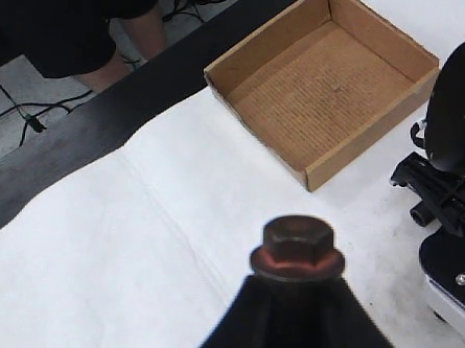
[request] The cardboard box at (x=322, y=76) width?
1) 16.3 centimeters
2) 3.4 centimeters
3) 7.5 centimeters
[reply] 1) 16.3 centimeters
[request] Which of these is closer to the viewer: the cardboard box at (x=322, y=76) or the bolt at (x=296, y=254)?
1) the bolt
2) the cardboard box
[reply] 1) the bolt
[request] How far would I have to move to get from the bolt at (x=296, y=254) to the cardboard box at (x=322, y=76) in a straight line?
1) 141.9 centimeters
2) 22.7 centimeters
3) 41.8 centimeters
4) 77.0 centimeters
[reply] 3) 41.8 centimeters
